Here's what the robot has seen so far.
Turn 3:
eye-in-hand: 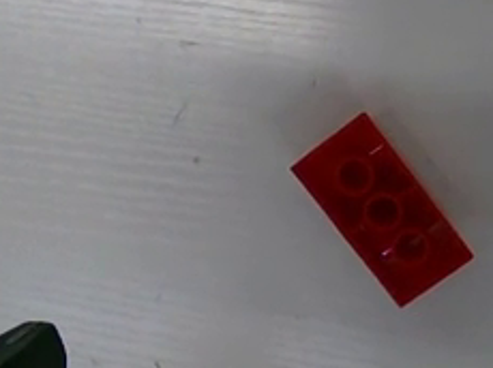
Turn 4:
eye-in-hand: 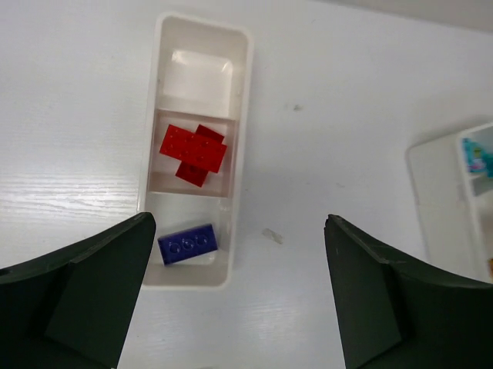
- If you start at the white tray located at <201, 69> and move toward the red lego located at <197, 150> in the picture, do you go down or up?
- Down
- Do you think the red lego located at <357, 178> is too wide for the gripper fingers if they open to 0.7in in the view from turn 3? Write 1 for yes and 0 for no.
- 1
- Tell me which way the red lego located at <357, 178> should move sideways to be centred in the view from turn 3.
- Left
